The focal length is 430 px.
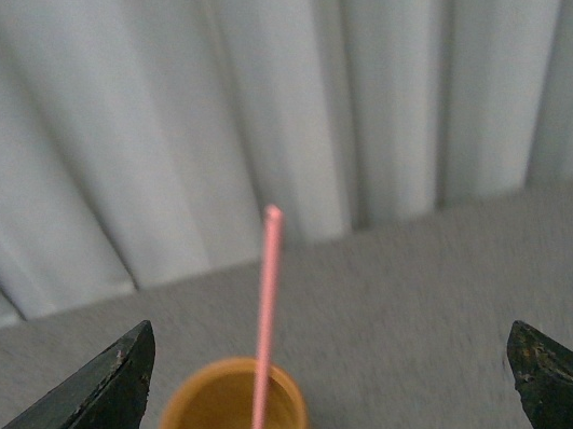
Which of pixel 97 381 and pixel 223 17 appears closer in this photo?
pixel 97 381

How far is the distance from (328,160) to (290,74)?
0.352ft

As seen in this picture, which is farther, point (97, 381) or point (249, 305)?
point (249, 305)

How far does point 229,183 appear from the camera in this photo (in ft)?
1.59

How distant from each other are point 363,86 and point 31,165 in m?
0.36

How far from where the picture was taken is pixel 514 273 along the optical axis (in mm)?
460

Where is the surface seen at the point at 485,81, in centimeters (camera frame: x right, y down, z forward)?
(22.9, -15.4, 50.0)

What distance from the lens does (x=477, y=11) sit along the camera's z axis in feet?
1.53

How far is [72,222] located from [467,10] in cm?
48.3

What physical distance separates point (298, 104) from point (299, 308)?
221mm

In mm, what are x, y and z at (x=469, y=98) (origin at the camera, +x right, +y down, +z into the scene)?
(222, -140, 525)

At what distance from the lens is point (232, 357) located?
43.0cm

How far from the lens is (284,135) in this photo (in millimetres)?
485

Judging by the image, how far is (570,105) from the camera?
1.817 ft

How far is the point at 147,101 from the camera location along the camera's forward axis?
0.41m

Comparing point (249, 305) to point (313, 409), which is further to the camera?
point (249, 305)

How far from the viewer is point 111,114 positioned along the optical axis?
0.42 m
